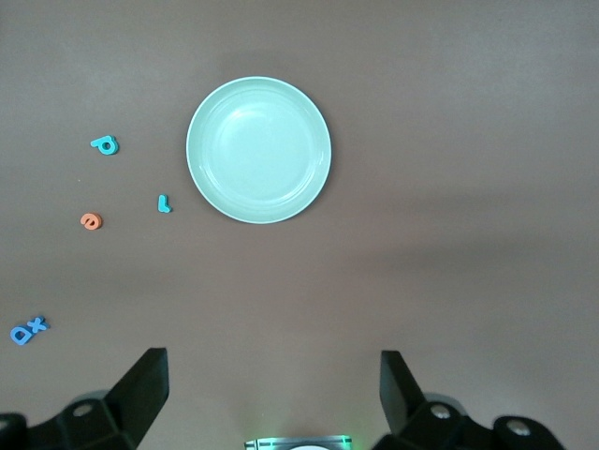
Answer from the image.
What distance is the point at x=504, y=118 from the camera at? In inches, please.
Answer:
Roughly 20.1 inches.
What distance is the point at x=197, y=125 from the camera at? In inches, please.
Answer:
Roughly 19.3 inches.
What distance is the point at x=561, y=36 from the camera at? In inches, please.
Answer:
Roughly 19.0 inches.
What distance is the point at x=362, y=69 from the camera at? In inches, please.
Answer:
Roughly 19.4 inches.
